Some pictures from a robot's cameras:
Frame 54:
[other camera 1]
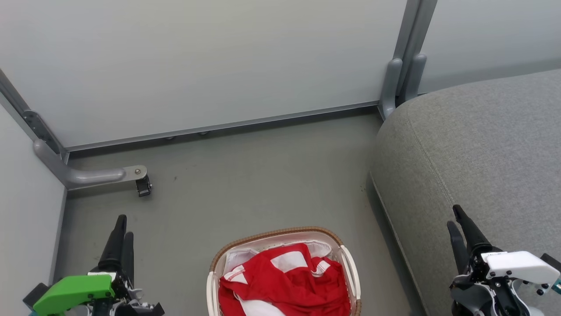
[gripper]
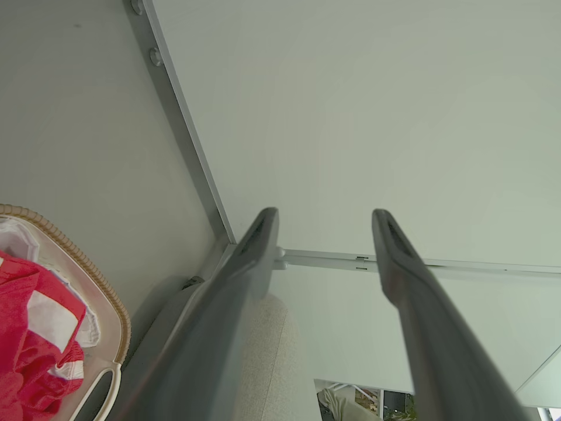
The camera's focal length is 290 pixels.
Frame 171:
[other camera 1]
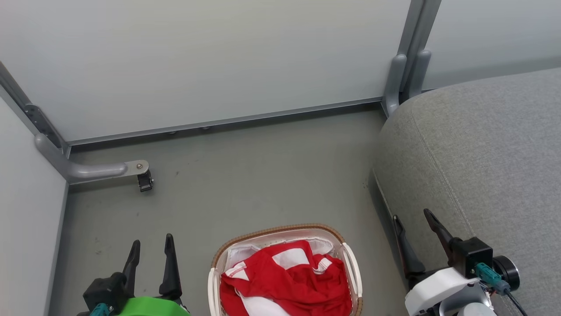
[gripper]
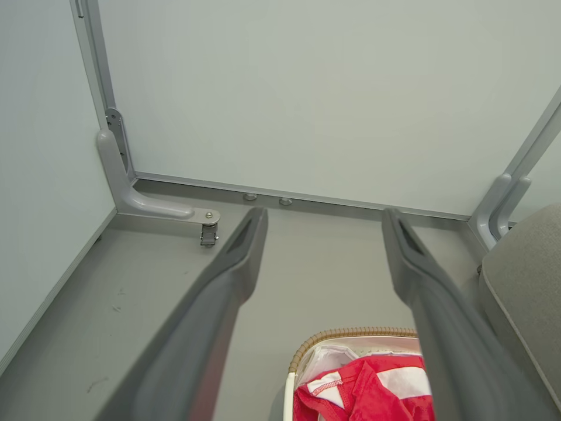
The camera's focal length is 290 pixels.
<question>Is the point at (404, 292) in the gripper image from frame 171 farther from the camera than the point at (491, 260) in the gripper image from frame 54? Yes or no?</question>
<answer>No.</answer>
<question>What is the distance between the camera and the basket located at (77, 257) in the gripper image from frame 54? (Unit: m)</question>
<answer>0.387</answer>
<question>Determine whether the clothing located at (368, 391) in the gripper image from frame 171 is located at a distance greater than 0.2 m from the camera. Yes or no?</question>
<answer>Yes.</answer>
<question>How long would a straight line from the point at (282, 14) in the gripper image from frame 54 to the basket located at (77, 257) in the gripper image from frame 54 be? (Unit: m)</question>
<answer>0.530</answer>
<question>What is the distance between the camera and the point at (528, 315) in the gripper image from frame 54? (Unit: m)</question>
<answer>0.791</answer>
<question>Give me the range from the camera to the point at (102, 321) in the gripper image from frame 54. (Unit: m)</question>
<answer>0.457</answer>
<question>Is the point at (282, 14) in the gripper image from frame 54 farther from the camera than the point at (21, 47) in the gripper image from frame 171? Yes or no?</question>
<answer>Yes.</answer>
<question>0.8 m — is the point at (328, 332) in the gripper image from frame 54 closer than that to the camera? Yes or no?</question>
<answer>No.</answer>
